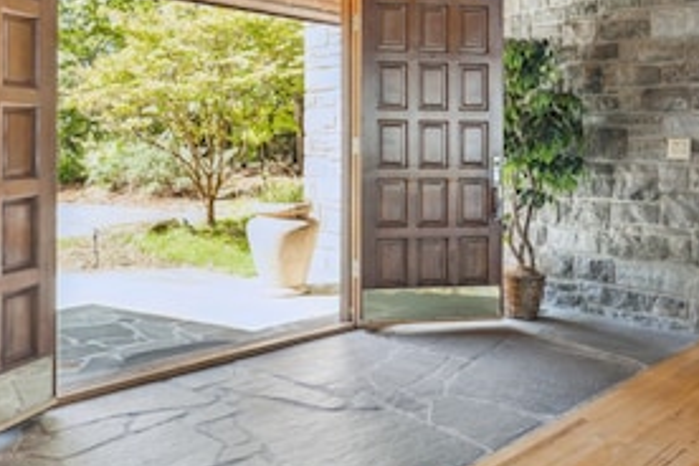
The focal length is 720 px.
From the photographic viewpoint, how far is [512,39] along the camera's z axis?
476 centimetres

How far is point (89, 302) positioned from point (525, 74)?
133 inches

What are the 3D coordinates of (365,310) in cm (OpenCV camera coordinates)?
(10, 46, 463)

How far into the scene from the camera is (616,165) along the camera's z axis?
178 inches

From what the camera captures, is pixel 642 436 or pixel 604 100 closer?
pixel 642 436

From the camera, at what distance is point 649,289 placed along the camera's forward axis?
4457mm

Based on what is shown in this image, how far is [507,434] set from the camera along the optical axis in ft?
9.37

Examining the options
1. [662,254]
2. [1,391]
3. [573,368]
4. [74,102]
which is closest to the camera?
[1,391]

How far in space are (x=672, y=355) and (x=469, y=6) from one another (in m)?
2.29

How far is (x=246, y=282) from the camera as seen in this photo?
6.12 metres

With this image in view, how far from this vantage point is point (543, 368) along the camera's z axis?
144 inches

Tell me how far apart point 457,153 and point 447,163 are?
9 centimetres

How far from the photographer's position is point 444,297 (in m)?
5.15

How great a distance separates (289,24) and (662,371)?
5343mm

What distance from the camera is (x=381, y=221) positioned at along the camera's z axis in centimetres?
437

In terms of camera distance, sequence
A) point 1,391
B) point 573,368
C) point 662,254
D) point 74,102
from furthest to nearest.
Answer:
point 74,102
point 662,254
point 573,368
point 1,391

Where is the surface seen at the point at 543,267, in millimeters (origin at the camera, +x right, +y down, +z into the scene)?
(1297, 207, 4932)

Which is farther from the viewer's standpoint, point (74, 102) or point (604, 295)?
point (74, 102)

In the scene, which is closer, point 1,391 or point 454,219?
point 1,391

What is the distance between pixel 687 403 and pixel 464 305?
190cm

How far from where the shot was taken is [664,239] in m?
4.38

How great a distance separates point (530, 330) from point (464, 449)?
1.81m

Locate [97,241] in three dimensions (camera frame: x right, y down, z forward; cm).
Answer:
(-270, 7, 770)
